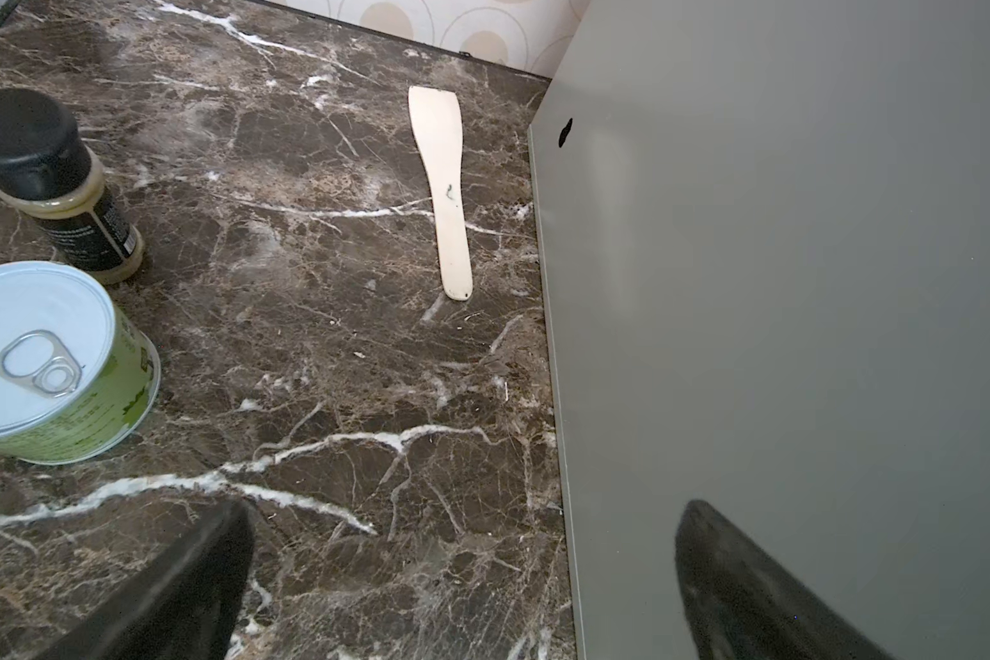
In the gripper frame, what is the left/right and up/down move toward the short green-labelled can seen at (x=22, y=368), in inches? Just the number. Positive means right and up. (-7.3, -1.0)
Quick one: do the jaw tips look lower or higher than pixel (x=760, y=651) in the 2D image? higher
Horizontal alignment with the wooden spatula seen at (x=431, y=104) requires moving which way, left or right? left
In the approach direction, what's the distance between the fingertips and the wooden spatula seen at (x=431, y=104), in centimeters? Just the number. 37.6
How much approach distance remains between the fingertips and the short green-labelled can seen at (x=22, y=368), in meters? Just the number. 0.089
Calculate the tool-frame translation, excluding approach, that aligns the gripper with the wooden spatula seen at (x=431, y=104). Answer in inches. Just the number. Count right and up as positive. (-0.9, 1.8)
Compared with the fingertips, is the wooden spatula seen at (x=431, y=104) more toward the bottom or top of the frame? top
